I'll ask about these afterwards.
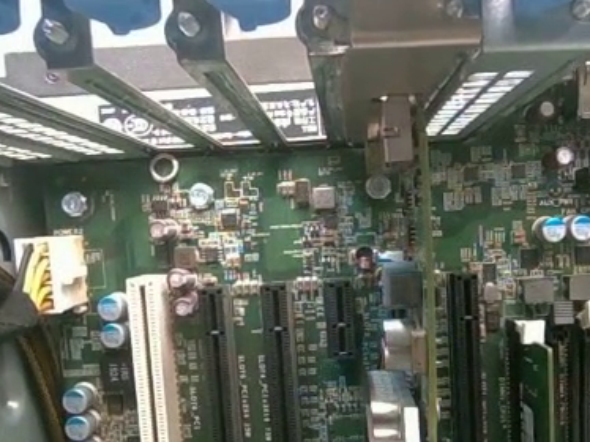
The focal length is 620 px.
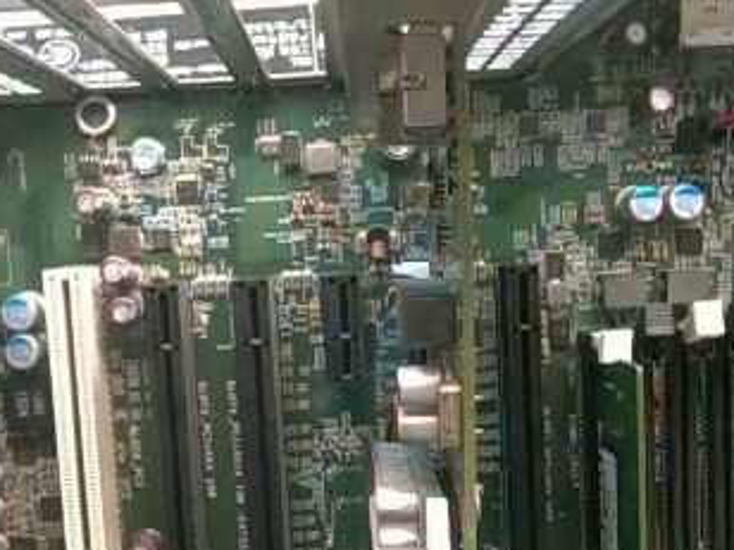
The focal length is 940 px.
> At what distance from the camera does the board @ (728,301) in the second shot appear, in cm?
20.8 centimeters
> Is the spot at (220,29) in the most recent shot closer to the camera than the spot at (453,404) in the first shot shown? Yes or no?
yes
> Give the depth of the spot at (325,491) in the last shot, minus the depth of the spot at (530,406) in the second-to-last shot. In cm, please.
4.2 centimeters
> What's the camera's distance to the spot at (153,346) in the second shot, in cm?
21.6 centimeters
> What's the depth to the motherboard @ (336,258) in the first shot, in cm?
20.7 centimeters
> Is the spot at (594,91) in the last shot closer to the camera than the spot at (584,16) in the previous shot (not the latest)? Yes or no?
no
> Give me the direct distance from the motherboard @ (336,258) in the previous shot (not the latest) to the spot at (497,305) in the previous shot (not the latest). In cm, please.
5.7 centimeters
